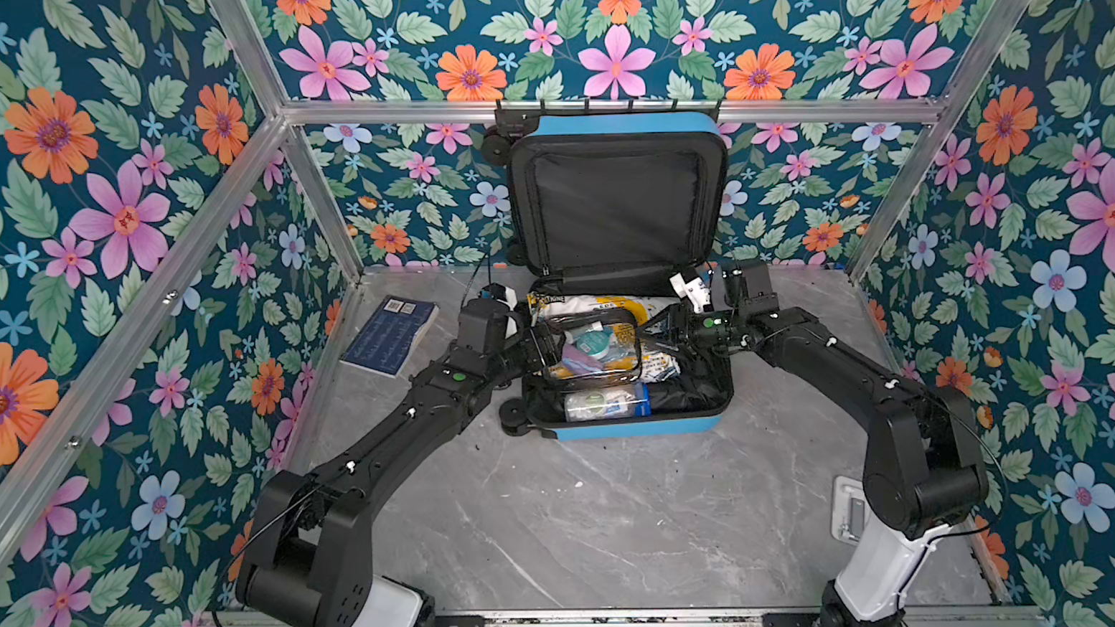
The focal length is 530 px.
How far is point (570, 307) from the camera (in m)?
1.029
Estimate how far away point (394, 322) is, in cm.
111.6
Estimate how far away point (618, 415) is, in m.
0.918
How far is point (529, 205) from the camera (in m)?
0.943
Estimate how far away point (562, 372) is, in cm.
97.0
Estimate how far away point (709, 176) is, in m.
0.900
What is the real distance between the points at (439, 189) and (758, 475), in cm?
82.9
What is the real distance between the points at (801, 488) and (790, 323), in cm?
37.3
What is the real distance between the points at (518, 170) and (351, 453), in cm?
54.8
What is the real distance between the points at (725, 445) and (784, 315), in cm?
34.4
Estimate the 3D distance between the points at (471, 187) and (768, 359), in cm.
69.7
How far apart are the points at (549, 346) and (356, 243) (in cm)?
66.5
